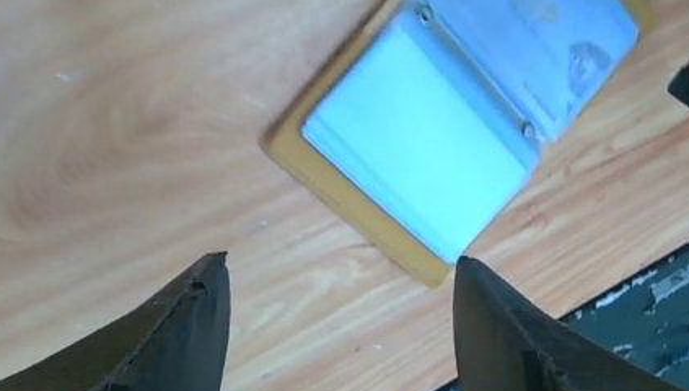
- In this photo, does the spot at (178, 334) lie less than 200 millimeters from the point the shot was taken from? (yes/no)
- yes
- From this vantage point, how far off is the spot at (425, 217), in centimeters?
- 29.3 centimeters
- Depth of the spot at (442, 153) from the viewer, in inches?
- 11.2 inches
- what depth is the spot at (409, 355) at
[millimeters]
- 325 millimeters
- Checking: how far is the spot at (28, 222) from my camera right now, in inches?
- 9.6 inches
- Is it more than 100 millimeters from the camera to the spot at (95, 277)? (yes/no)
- yes
